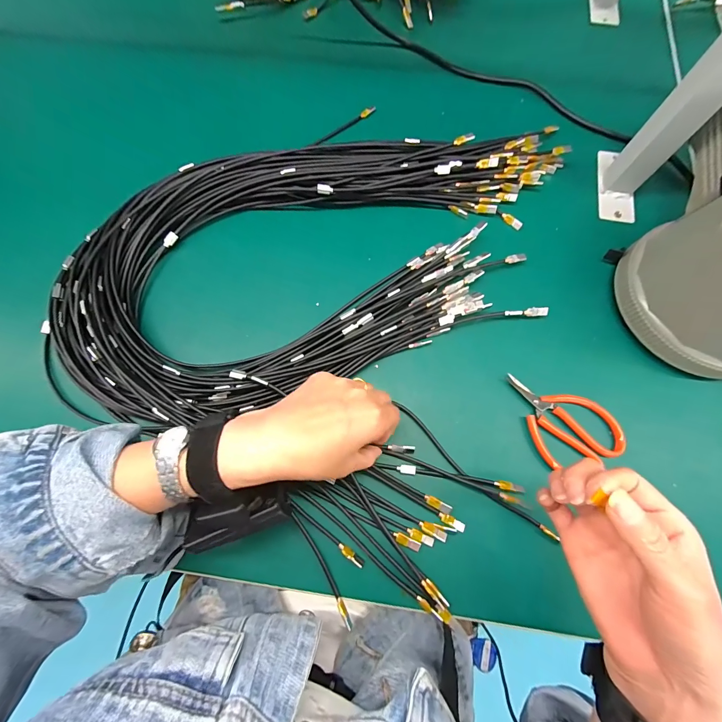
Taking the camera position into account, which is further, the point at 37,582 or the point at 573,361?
the point at 573,361

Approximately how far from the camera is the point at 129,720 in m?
0.157

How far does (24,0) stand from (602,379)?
4.098ft

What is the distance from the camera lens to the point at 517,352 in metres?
0.340

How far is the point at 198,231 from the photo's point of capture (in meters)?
0.382

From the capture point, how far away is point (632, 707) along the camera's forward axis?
7.64 inches

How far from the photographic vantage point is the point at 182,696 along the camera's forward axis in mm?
172

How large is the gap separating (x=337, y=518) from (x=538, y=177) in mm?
424

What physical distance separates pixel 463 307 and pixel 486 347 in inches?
1.88

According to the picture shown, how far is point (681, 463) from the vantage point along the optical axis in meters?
0.313

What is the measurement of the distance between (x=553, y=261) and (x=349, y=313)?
0.763 feet

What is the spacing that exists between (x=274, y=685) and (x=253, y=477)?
4.69 inches

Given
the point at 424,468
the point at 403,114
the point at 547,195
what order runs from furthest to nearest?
1. the point at 403,114
2. the point at 547,195
3. the point at 424,468

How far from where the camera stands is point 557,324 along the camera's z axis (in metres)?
0.344

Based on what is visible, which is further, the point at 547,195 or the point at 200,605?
the point at 547,195

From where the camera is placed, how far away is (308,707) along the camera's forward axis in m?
0.221

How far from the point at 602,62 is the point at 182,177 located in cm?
58.8

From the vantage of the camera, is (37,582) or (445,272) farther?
(445,272)

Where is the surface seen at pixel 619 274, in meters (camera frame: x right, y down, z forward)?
(0.264, -0.088, 0.344)

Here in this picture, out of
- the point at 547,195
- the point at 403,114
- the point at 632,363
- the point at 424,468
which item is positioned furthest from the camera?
the point at 403,114

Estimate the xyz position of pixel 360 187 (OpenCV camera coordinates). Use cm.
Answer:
(0.0, -18.9, 36.7)

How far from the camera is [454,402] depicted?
328 mm

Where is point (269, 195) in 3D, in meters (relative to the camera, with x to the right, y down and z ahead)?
(-0.104, -0.188, 0.383)
